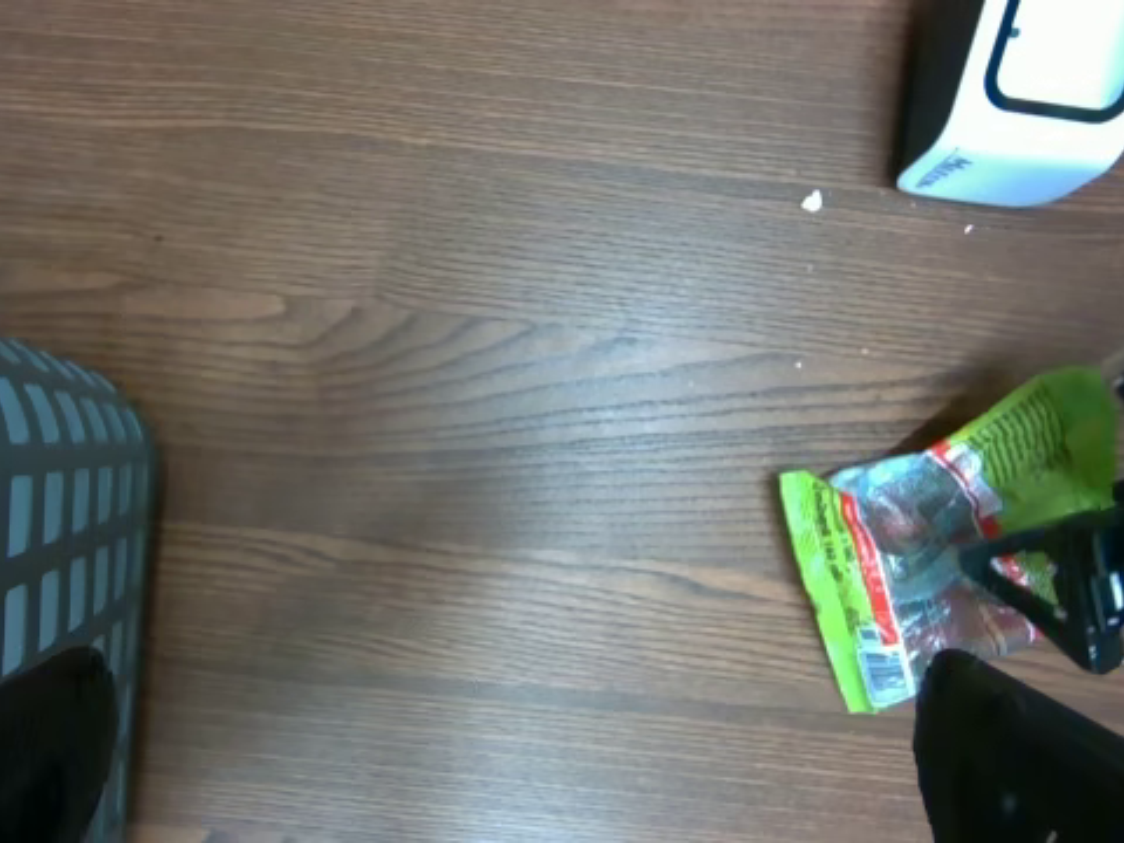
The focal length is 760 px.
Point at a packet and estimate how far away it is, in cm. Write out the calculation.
Location: (883, 518)
Edge pixels: (812, 599), (1110, 485)
Apparent size = √((1110 − 812)² + (599 − 485)²) = 319 px
Physical size ≈ 16.0 cm
Depth = focal length × physical size ÷ apparent size = 760 × 16.0 ÷ 319 = 38.1 cm
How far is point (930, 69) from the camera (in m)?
0.391
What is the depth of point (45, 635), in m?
0.256
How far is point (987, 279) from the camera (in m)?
0.417
